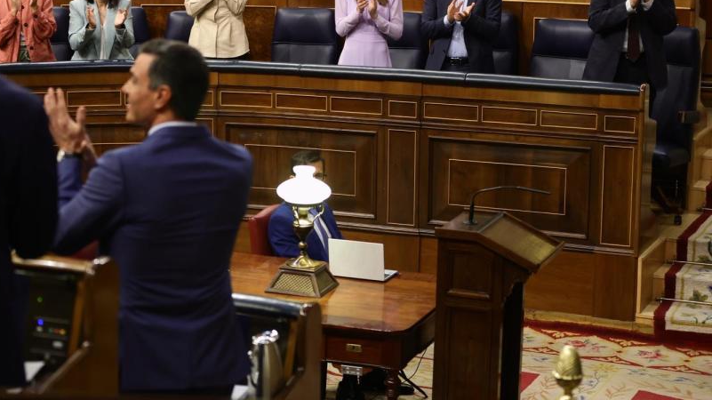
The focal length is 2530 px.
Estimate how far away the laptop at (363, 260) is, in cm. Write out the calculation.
Edge pixels: (328, 264), (397, 272)
Physical span parallel to the image plane ≈ 23.1 cm
Apparent span = √((397 − 328)² + (272 − 264)²) = 69 px
Distance from the camera = focal length × physical span / apparent span = 2530 × 23.1 / 69 = 847.0 cm
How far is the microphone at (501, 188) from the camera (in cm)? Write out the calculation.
Edge pixels: (468, 223), (550, 192)
Physical span parallel to the image plane ≈ 26.6 cm
Apparent span = √((550 − 468)² + (223 − 192)²) = 88 px
Distance from the camera = focal length × physical span / apparent span = 2530 × 26.6 / 88 = 764.8 cm
